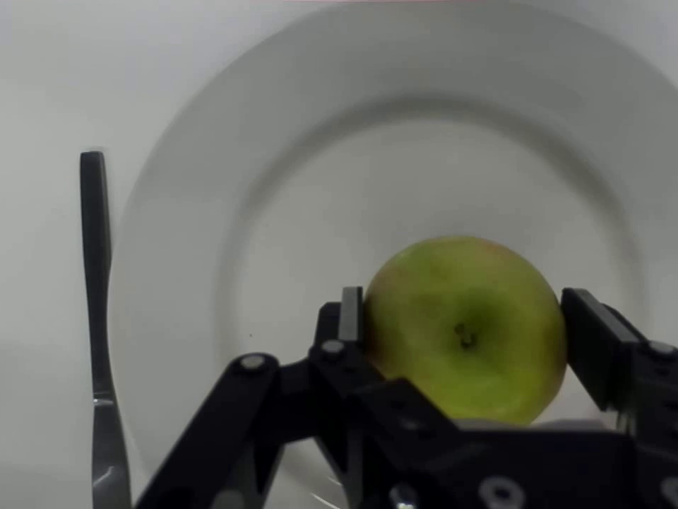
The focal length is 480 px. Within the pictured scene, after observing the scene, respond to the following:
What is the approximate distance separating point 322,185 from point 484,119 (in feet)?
0.244

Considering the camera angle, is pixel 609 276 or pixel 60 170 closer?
pixel 609 276

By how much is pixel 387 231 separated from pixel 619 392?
0.355ft

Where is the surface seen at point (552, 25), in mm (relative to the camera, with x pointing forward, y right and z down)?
(191, 86, -93)

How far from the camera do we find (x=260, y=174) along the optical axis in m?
0.206

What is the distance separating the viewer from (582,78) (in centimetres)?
19.1

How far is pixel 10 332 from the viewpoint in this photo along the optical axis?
9.14 inches

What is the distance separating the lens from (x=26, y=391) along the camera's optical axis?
0.753ft

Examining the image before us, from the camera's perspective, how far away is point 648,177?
0.187 metres

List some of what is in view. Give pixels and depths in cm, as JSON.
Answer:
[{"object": "plate", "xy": [415, 63], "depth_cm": 19.9}]

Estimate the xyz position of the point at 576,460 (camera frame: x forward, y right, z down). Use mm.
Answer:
(79, 40, 35)

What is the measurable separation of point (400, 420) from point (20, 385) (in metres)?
0.214

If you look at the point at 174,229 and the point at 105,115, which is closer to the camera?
the point at 174,229

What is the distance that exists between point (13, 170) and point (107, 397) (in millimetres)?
116

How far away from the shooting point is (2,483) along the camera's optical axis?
228 millimetres

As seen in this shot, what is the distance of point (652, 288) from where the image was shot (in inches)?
7.37

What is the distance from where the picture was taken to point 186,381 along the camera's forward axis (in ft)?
0.662
